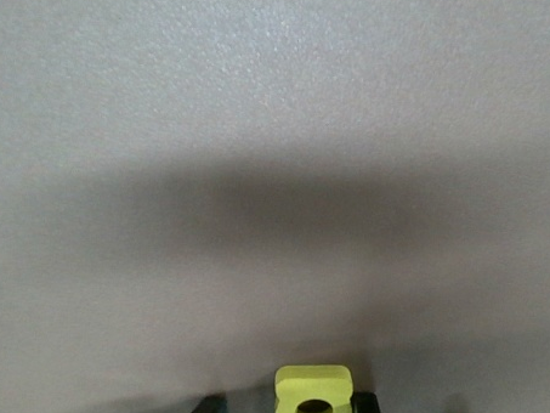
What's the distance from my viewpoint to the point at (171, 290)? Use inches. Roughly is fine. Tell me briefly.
About 6 in.
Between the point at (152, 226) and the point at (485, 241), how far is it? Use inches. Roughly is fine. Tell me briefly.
Roughly 4 in.
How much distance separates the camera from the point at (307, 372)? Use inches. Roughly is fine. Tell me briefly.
Maybe 6 in.
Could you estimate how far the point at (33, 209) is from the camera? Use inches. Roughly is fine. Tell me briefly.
Looks like 5 in.
